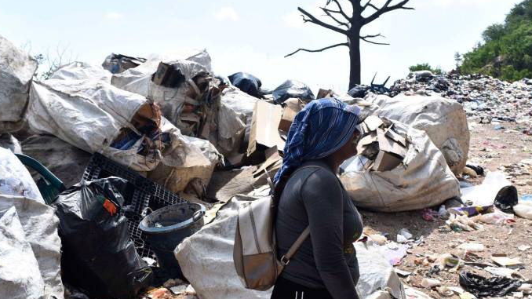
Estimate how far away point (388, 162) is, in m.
4.457
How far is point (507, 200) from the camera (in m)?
5.012
